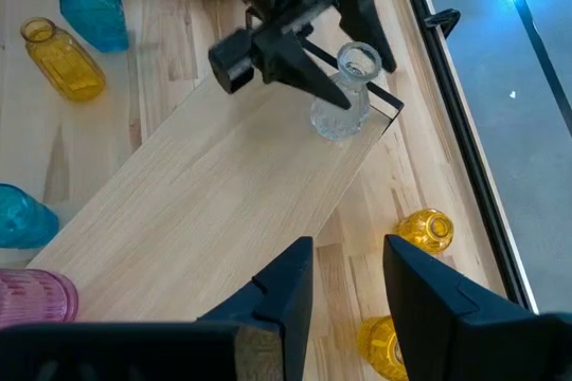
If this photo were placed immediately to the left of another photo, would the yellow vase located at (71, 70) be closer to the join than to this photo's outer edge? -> no
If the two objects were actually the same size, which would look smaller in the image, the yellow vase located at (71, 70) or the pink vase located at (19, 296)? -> the yellow vase
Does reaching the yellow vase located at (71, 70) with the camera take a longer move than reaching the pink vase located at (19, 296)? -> yes
